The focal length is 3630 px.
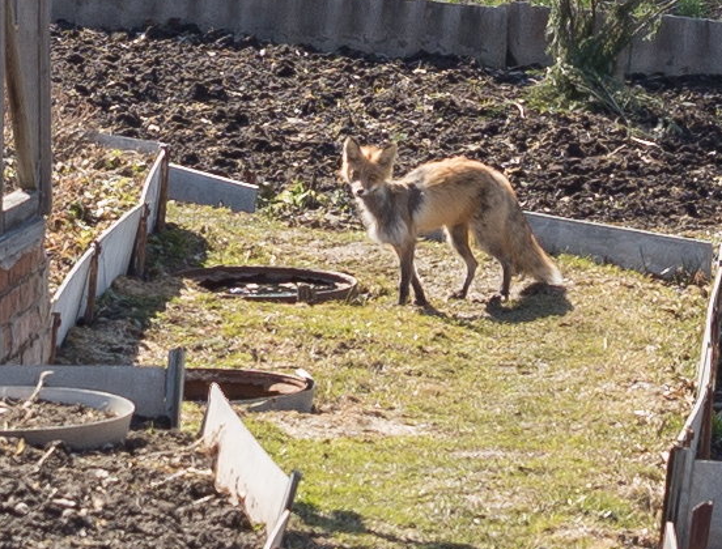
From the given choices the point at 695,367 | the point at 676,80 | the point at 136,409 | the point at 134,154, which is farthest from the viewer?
the point at 676,80

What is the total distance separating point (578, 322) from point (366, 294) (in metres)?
1.77

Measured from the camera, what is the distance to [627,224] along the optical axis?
25.8 m

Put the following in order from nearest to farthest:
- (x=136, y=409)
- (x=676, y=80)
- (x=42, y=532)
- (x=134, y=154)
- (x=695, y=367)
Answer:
(x=42, y=532) < (x=136, y=409) < (x=695, y=367) < (x=134, y=154) < (x=676, y=80)

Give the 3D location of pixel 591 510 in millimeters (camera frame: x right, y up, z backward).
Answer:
(901, -922, -14190)

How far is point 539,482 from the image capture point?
1500 cm

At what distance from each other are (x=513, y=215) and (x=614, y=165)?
229 inches

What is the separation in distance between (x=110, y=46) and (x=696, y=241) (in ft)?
44.4

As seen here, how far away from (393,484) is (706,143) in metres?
15.0

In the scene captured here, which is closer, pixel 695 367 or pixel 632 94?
pixel 695 367

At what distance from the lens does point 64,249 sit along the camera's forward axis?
21645 mm

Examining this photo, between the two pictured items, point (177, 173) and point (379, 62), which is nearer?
point (177, 173)

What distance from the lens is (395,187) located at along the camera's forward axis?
894 inches

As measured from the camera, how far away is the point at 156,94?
106ft

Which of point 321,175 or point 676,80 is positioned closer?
point 321,175

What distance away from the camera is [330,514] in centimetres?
1369

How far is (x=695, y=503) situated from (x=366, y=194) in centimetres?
999

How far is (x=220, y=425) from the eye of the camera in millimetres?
13108

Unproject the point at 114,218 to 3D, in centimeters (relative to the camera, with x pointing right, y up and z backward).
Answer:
(-160, 36, -2369)

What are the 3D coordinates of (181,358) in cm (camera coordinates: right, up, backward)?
(-69, -32, -1394)

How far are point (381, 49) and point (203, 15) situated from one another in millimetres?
2625

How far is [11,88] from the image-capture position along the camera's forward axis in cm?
1658

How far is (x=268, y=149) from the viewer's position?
96.3ft
